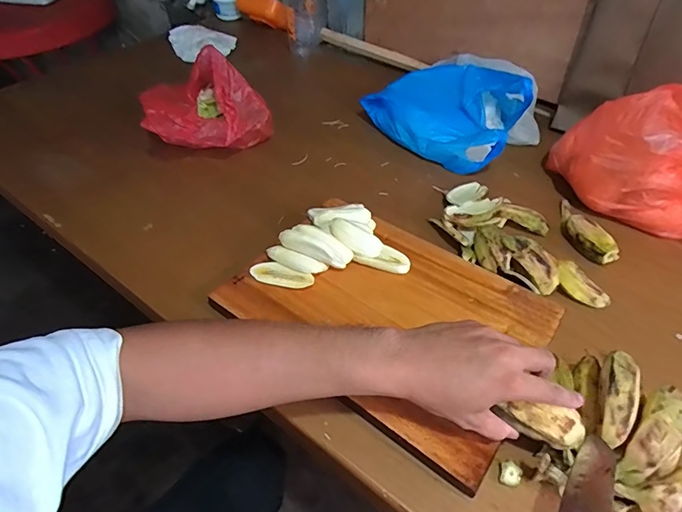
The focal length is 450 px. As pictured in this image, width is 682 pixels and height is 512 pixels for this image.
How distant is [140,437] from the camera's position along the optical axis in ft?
4.035

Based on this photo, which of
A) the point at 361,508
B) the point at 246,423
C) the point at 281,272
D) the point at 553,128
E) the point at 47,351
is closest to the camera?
the point at 47,351

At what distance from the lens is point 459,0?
0.883m

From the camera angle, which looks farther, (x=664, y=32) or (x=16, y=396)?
(x=664, y=32)

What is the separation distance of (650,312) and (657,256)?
11.7 cm

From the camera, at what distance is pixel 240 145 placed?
801mm

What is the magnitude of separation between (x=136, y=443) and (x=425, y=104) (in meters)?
1.139

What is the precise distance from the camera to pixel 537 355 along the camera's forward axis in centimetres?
38.5

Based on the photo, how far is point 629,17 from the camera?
71.0 cm

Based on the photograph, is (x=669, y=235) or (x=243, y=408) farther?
(x=669, y=235)

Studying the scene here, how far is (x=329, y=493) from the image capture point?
1.092 meters

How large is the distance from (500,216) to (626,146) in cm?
18.0

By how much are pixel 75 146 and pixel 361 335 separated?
3.581 ft

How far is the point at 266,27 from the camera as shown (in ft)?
4.270

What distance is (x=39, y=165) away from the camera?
1.108 meters

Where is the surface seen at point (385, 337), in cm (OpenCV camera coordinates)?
(3.8, 7.0, 38.6)

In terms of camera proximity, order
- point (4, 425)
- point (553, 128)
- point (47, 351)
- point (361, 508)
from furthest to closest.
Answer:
1. point (361, 508)
2. point (553, 128)
3. point (47, 351)
4. point (4, 425)

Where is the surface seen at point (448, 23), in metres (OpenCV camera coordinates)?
(0.219, -0.473, 0.913)

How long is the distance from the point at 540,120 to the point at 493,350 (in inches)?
27.65

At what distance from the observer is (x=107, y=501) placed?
44.17 inches

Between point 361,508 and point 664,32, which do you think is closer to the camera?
point 664,32

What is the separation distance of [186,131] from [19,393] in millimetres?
555

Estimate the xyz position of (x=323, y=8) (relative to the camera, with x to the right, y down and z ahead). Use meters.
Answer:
(-0.044, -0.627, 1.135)
